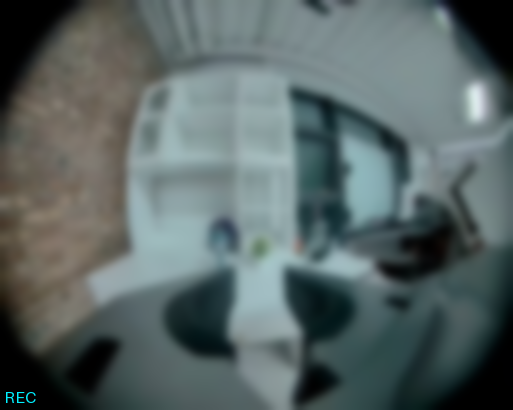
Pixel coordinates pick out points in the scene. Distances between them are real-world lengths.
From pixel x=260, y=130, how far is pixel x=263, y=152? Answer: 6.7 inches
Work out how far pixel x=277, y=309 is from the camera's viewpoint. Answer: 11.0 inches
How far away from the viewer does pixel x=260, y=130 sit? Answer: 32.2 inches
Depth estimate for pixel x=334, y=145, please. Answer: 52.3 inches
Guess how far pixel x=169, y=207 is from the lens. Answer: 32.8 inches
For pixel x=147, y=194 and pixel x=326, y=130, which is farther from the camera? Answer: pixel x=326, y=130
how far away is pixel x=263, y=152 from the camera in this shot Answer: 33.5 inches
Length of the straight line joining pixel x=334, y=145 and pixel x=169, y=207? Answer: 75.9 inches
